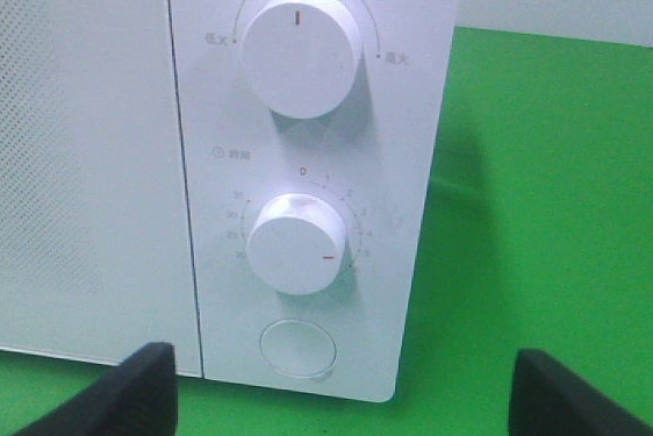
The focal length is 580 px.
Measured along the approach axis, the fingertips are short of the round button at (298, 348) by 125 mm.
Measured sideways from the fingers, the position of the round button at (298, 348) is 21 mm to the left.
